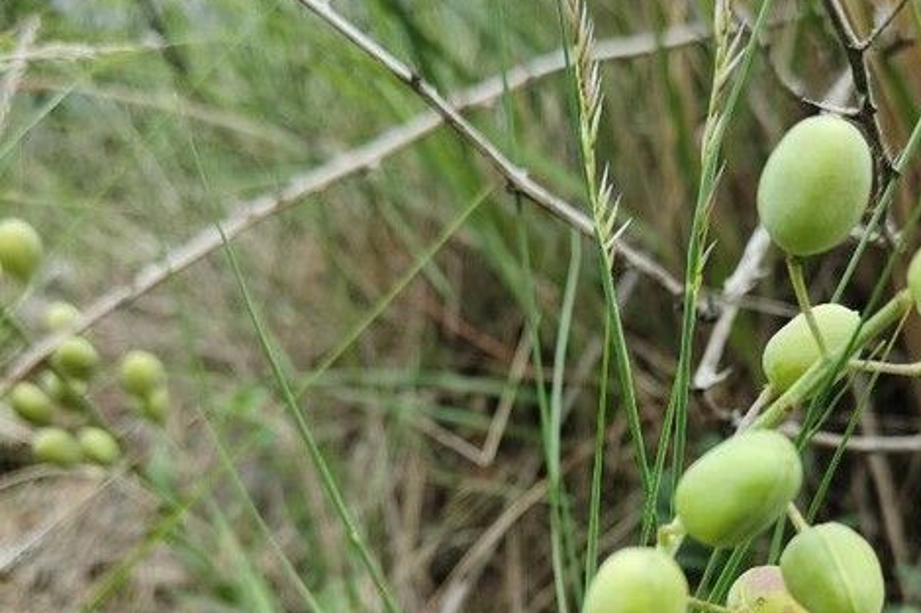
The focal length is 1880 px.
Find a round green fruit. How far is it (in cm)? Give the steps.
Pixel: (816, 185)
Endpoints: (788, 253), (841, 120)
Size in pixels = sqrt((841 - 788)^2 + (253 - 120)^2) = 143 px
Physical size ≈ 1.4 cm
Depth = focal length * physical size / size in pixels = 1880 * 1.4 / 143 = 18.4 cm
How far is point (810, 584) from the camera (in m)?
0.19
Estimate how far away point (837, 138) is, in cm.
18.7
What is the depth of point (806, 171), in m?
0.19
